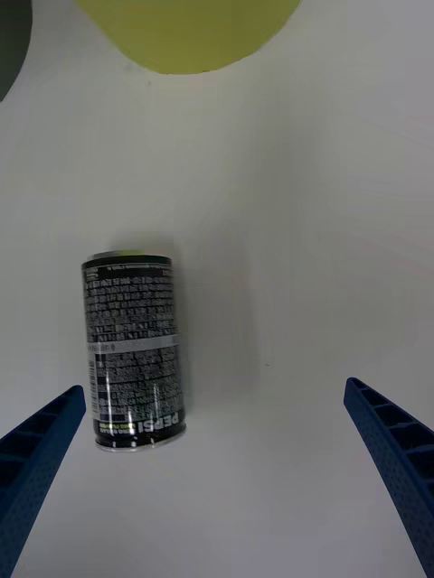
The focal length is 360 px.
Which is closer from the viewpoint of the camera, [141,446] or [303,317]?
[141,446]

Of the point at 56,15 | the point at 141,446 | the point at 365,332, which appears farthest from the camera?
the point at 56,15

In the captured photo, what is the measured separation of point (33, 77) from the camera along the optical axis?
264mm

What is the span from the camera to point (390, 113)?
20.6 centimetres

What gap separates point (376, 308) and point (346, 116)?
0.116 metres

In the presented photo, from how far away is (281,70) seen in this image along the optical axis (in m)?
0.222

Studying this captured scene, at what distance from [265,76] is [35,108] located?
170 mm

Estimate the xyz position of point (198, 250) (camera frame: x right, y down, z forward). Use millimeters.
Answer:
(-10, -26, 229)

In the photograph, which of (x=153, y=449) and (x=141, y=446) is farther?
(x=153, y=449)

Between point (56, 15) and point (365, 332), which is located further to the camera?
point (56, 15)

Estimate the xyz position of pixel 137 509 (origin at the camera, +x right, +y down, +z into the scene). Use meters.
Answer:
(-0.049, 0.143, 0.230)

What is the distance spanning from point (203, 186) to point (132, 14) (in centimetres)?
9.7

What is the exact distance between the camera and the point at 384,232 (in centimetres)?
20.4

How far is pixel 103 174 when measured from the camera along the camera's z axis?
247 mm

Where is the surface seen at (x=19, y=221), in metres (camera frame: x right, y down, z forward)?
(-0.143, -0.052, 0.260)

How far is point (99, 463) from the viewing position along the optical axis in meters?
0.237

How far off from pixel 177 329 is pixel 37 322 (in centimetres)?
10.6

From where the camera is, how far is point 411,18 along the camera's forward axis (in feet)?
0.675

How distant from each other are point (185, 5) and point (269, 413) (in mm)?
225

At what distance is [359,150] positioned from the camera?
0.209 m

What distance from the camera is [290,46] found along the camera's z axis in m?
0.221

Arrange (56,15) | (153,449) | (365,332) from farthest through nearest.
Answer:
1. (56,15)
2. (153,449)
3. (365,332)

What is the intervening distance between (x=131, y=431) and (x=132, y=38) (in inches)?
8.78
